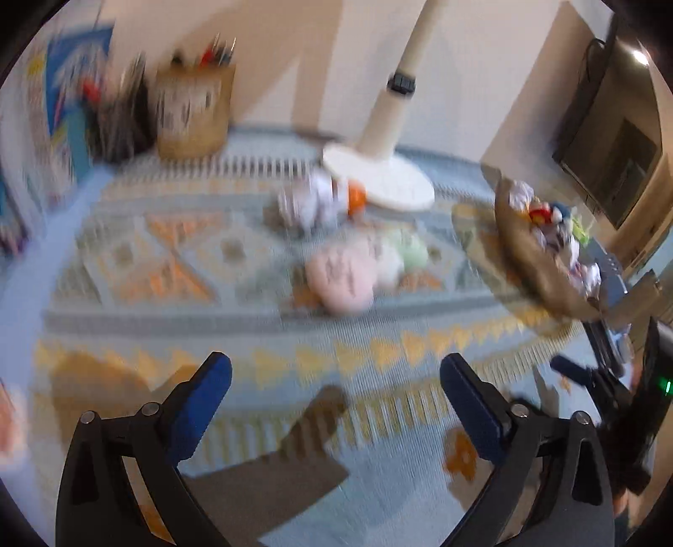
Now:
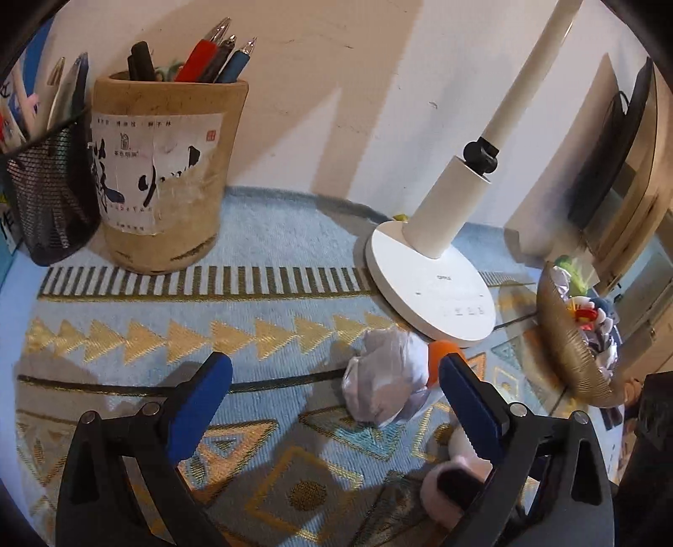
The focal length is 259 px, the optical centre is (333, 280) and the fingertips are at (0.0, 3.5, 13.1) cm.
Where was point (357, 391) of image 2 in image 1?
[286, 206]
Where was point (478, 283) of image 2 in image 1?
[422, 180]
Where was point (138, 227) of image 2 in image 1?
[178, 136]
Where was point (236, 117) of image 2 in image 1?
[229, 81]
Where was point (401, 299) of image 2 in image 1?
[342, 176]
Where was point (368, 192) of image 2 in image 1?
[332, 122]
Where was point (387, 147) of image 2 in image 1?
[340, 90]
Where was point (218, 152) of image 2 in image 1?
[220, 99]
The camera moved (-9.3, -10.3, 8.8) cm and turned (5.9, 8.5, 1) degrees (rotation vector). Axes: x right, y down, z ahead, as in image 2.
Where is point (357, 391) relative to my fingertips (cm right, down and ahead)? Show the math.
In image 1: (286, 206)
Lens distortion: too large to triangulate
Depth by eye ≈ 12.6 cm
Right of the camera ≈ 1.2 cm
Down from the camera ≈ 5.8 cm
Offset = (right, down, depth) − fingertips = (1.2, 5.8, 12.6) − (0.0, 3.5, 13.1) = (1.2, 2.3, -0.5) cm
Between the fingers? no
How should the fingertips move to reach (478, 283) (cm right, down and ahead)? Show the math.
In image 1: (422, 180)
Lens distortion: too large to triangulate
Depth by eye ≈ 25.8 cm
Right of the camera ≈ 16.3 cm
Down from the camera ≈ 0.3 cm
Offset = (right, down, depth) − fingertips = (16.3, 0.3, 25.8) − (0.0, 3.5, 13.1) = (16.3, -3.2, 12.7) cm
Between the fingers? no
